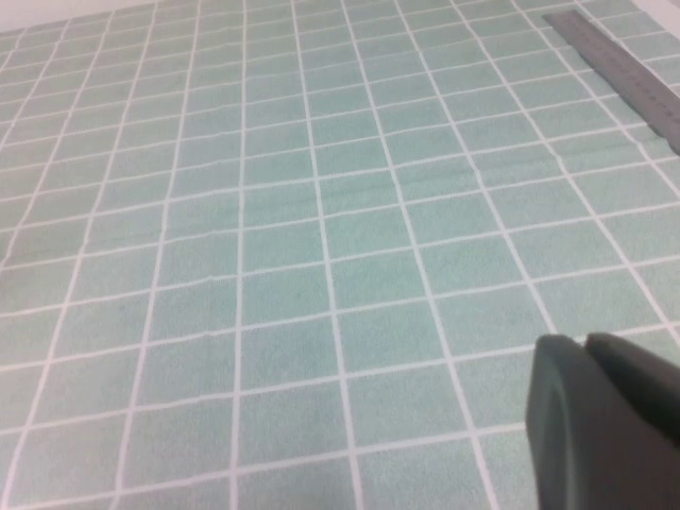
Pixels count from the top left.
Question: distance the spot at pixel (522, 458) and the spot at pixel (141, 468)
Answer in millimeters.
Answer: roughly 151 mm

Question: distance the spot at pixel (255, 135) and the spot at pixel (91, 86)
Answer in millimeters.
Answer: roughly 196 mm

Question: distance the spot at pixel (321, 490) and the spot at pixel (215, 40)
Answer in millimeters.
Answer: roughly 473 mm

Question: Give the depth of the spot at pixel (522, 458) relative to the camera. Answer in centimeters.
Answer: That's 25 cm.

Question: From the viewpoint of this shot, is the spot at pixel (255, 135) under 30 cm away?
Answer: Nope.

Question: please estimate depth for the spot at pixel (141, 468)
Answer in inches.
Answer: About 10 in from the camera.

